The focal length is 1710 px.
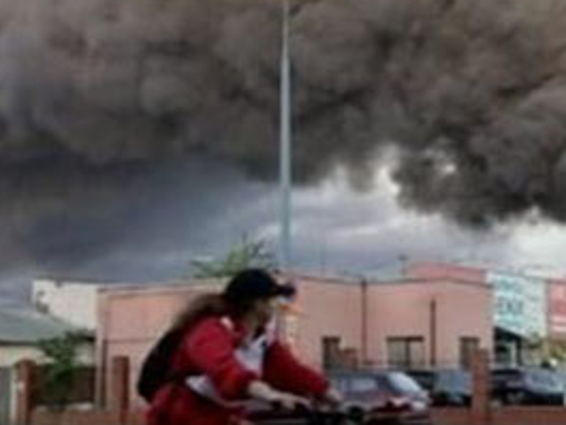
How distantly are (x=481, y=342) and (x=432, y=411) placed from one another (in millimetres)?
14039

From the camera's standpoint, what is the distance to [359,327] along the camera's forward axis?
49.0 meters

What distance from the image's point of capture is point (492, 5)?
39.3 meters

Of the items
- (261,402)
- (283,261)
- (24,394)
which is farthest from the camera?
(24,394)

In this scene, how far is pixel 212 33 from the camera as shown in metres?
42.0

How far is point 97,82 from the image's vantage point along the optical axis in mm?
42676

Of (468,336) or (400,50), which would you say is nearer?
(400,50)

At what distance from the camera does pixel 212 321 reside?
6056 mm

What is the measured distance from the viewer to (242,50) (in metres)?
40.9

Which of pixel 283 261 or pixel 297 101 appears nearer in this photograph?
pixel 283 261

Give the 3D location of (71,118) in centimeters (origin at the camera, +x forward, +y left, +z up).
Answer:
(4336, 526, 234)

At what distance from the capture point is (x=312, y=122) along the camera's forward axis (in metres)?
43.0

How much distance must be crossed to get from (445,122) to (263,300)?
3430 centimetres

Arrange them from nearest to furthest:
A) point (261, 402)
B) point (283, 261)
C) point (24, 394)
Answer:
1. point (261, 402)
2. point (283, 261)
3. point (24, 394)

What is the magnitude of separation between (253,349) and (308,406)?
356mm

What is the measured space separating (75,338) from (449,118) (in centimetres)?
1474

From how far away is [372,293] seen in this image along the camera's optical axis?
49.4 meters

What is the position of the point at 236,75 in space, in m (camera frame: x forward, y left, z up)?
(42.11, 1.14, 3.34)

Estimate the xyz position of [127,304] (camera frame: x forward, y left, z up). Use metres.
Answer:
(47.06, 4.24, -2.52)

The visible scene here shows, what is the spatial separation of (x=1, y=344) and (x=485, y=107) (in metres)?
22.2

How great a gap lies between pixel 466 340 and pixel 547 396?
1074 cm

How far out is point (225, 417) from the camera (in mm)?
6177

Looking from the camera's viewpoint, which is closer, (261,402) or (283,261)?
(261,402)
